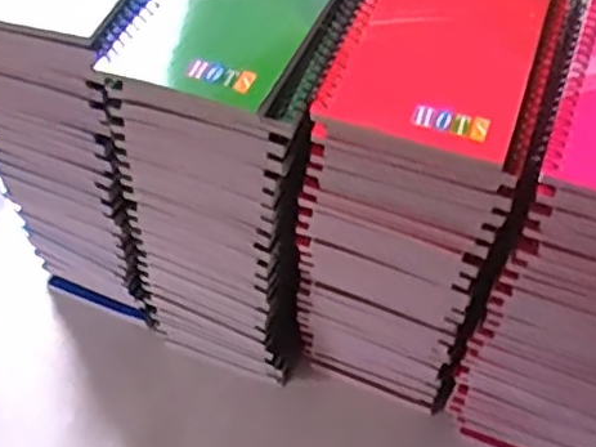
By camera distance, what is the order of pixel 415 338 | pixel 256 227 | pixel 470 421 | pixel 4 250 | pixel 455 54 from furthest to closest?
1. pixel 4 250
2. pixel 470 421
3. pixel 415 338
4. pixel 256 227
5. pixel 455 54

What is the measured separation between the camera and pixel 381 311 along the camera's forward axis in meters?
0.44

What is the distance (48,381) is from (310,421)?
17.2 cm

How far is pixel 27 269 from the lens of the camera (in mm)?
561

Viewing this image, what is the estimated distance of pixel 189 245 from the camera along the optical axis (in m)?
0.45

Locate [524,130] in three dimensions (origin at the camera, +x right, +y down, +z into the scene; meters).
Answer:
(0.094, -0.039, 0.342)

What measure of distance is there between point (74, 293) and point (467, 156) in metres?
0.33

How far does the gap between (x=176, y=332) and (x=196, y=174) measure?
16.0cm

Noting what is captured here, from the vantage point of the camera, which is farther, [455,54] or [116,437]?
[116,437]

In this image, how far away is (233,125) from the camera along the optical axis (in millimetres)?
357

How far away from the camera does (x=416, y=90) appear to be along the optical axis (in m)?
0.35

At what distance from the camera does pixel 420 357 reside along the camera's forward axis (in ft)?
1.50

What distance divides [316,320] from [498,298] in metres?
0.13

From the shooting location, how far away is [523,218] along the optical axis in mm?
345

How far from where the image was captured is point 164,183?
1.363 feet

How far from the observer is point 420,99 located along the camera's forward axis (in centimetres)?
34.3

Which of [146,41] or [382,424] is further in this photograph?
[382,424]

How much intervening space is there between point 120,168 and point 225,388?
16.9 cm

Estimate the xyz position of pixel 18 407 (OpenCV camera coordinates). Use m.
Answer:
(-0.178, 0.117, 0.502)

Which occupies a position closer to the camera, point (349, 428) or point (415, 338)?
point (415, 338)

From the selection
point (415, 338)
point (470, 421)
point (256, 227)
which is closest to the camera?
point (256, 227)

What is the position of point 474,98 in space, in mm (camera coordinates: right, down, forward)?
(74, -52, 342)

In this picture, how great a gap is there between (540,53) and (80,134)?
22.9 centimetres
